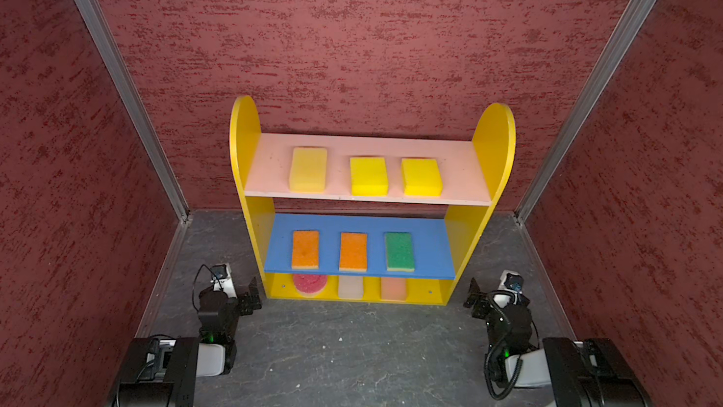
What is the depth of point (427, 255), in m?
0.947
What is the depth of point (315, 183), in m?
0.696
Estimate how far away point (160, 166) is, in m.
1.101
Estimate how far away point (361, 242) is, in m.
0.951
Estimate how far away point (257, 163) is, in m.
0.766
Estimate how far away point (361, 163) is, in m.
0.722
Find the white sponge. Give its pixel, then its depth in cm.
(352, 288), 100.1 cm
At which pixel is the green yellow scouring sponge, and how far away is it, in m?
(400, 247), 0.938 m
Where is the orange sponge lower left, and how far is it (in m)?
(352, 257), 0.914 m
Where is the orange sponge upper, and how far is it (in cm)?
(305, 244), 94.2 cm
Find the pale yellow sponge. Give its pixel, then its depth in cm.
(307, 175), 69.9 cm
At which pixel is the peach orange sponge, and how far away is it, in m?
(392, 289), 1.000 m
